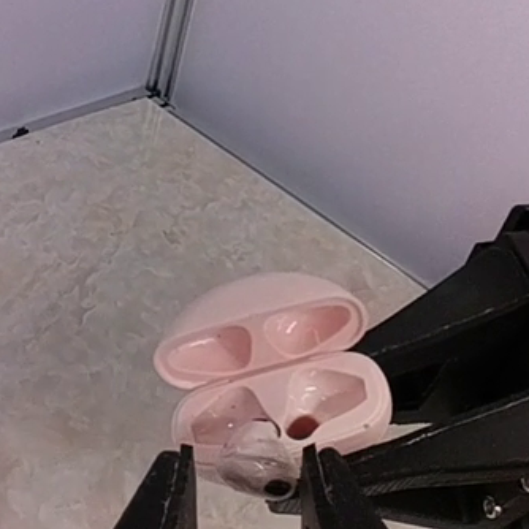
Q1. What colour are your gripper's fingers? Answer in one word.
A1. Black

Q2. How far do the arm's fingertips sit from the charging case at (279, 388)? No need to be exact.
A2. About 2 cm

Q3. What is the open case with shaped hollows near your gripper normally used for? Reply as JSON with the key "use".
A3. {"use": "storing and charging wireless earbuds"}

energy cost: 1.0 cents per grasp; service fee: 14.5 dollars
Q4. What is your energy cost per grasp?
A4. 1.0 cents per grasp

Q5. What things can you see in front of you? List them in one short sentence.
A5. I can see an open earbud case, a small earbud between my gripper's fingers, a mottled surface and plain walls.

